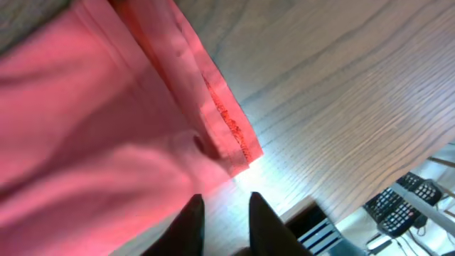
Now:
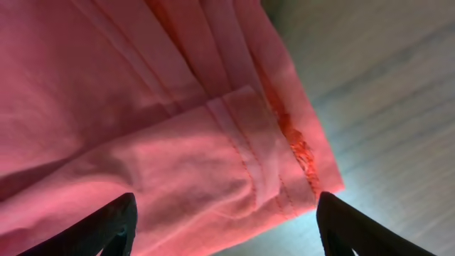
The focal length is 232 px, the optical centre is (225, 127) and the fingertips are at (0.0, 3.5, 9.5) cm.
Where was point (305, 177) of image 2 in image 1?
[240, 149]
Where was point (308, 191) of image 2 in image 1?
[243, 157]
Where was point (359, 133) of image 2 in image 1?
[269, 120]
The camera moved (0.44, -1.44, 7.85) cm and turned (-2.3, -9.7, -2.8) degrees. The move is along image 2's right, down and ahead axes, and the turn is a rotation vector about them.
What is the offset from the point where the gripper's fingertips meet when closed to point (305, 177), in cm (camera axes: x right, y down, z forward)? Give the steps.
Match in image 1: (240, 149)
Lens distortion: small
With the camera's turn undone = (240, 149) rotated by (2.3, 9.7, 2.8) degrees = (279, 142)
Disparity in y = 142 - 177 = -35 px
Pixels from centre = 142 - 127 = 15 px
Depth = (focal length × move down - pixels from centre × move ahead) / disparity = (232 × (-1.44) - 15 × 7.85) / (-35) = (-334.08 - 117.75) / (-35) = -451.83 / (-35) = 12.9 cm
Right of the camera = (x - centre x) × depth / focal length = (305 - 225) × 12.9 / 232 = 4.4 cm
Down from the camera = (y - centre y) × depth / focal length = (177 - 127) × 12.9 / 232 = 2.8 cm
Offset = (right, down, depth) - fingertips = (4.4, 2.8, 12.9) - (0.0, 3.5, 9.5) = (4.4, -0.7, 3.4) cm
Would the fingertips close on that exact spot? no
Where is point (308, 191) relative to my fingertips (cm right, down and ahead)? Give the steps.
Match in image 1: (243, 157)
Lens distortion: small
With the camera's turn undone = (243, 157) rotated by (2.3, 9.7, 2.8) degrees = (282, 150)
Disparity in y = 150 - 191 = -41 px
Pixels from centre = 150 - 127 = 23 px
Depth = (focal length × move down - pixels from centre × move ahead) / disparity = (232 × (-1.44) - 23 × 7.85) / (-41) = (-334.08 - 180.55) / (-41) = -514.63 / (-41) = 12.6 cm
Right of the camera = (x - centre x) × depth / focal length = (308 - 225) × 12.6 / 232 = 4.5 cm
Down from the camera = (y - centre y) × depth / focal length = (191 - 127) × 12.6 / 232 = 3.5 cm
Offset = (right, down, depth) - fingertips = (4.5, 3.5, 12.6) - (0.0, 3.5, 9.5) = (4.5, 0.0, 3.1) cm
Would the fingertips close on that exact spot? no
